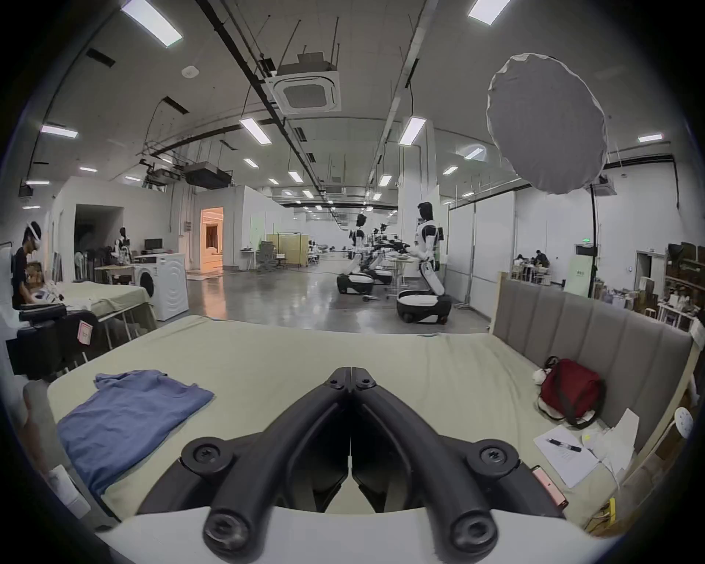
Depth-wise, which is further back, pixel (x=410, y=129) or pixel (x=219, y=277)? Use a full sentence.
Depth comparison of pixel (x=410, y=129) and pixel (x=219, y=277): the farther is pixel (x=219, y=277).
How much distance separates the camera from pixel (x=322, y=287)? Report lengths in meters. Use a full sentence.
The photo places pixel (x=322, y=287) at a depth of 4.79 m.
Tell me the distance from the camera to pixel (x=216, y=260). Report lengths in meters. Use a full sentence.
Pixel (x=216, y=260) appears at a camera distance of 6.72 m.
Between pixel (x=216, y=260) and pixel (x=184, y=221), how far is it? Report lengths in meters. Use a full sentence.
Going straight from pixel (x=184, y=221) to pixel (x=216, y=260) covers 1.99 m.
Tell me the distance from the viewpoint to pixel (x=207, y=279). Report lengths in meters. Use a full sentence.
In this image, the depth of pixel (x=207, y=279) is roughly 4.98 m.
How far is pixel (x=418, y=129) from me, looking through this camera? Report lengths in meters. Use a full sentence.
The photo places pixel (x=418, y=129) at a depth of 3.32 m.
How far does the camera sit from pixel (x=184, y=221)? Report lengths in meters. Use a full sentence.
Pixel (x=184, y=221) appears at a camera distance of 5.76 m.
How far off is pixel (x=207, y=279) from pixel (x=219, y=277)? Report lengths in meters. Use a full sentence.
The distance from pixel (x=219, y=277) to pixel (x=207, y=279) is 0.46 m.
